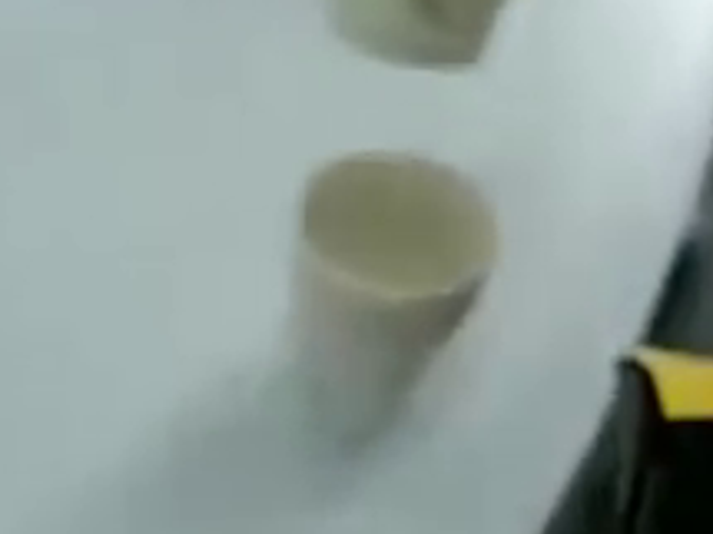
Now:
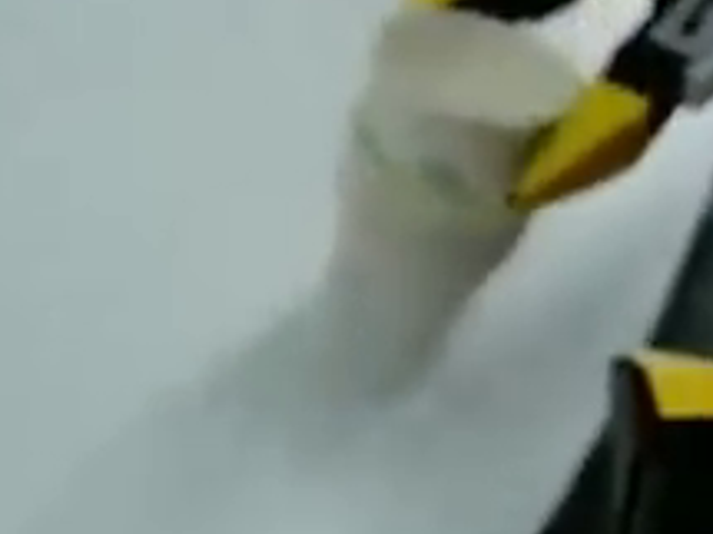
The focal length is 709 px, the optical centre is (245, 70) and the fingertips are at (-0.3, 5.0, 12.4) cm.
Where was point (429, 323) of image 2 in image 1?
[414, 353]
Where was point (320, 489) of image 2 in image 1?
[312, 522]
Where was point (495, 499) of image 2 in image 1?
[485, 522]
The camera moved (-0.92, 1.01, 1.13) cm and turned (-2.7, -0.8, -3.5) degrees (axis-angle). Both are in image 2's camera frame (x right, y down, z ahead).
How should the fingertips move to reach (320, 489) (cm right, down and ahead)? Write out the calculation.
Same point in image 1: (312, 522)
Lens distortion: too large to triangulate
Depth ≈ 23.1 cm
Right of the camera ≈ 2.8 cm
Down from the camera ≈ 15.7 cm
Offset = (right, down, depth) - fingertips = (2.8, 15.7, 23.1) - (-0.3, 5.0, 12.4) = (3.1, 10.7, 10.7) cm
Would the fingertips close on that exact spot? no
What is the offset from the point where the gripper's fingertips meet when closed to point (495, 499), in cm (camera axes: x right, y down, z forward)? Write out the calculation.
Same point in image 1: (485, 522)
Lens distortion: too large to triangulate
Depth ≈ 22.9 cm
Right of the camera ≈ 9.9 cm
Down from the camera ≈ 16.9 cm
Offset = (right, down, depth) - fingertips = (9.9, 16.9, 22.9) - (-0.3, 5.0, 12.4) = (10.2, 11.9, 10.5) cm
Would the fingertips close on that exact spot? no
